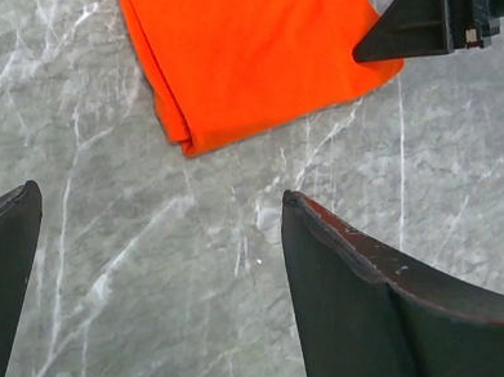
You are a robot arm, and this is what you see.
What distance is the cloth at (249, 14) from the robot's fingertips? Report lengths in cm. Digits only. -> 29.3
